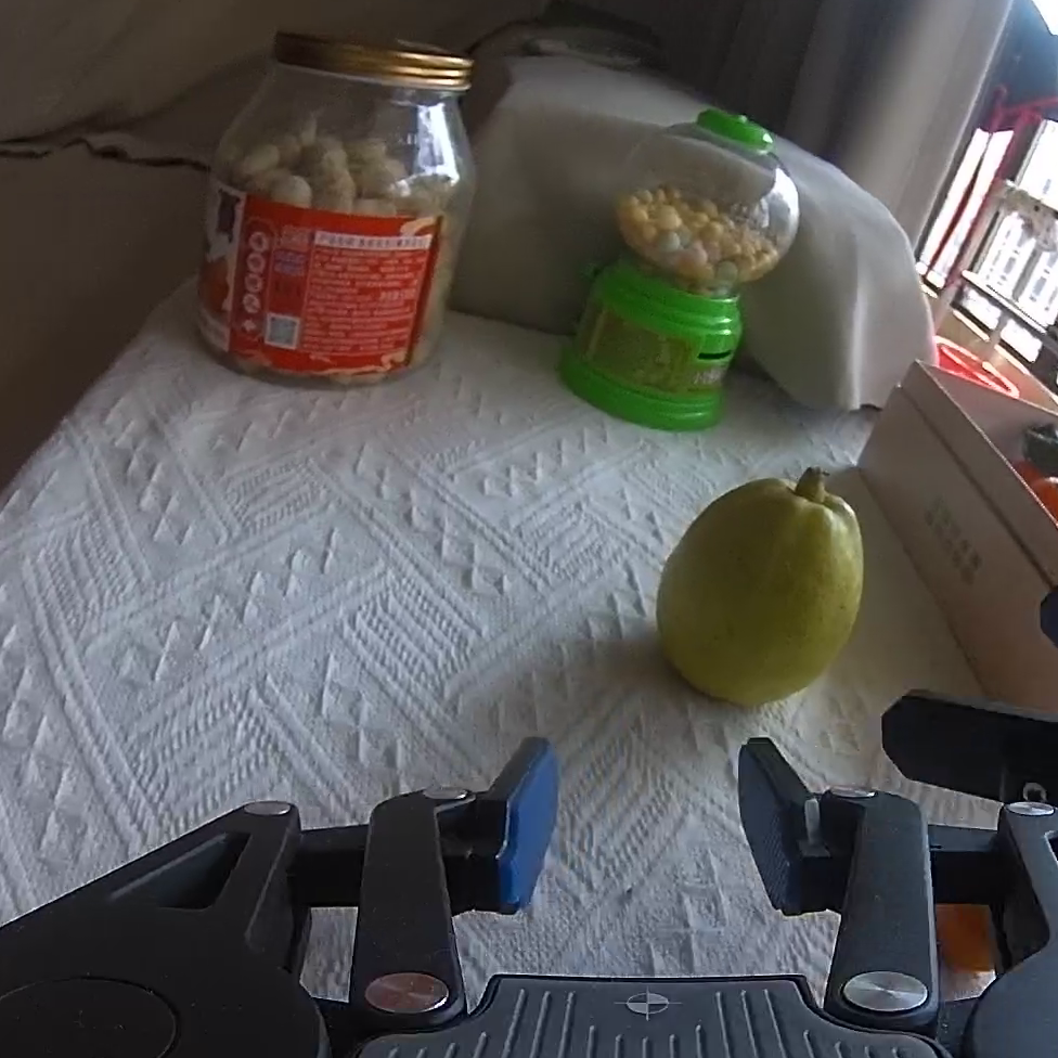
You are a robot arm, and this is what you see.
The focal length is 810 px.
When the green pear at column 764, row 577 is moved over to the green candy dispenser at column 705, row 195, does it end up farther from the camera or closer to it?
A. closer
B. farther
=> B.
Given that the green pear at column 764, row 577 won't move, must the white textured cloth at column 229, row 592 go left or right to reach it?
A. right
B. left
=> A.
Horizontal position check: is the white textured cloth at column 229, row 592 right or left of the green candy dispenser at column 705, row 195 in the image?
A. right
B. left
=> B.
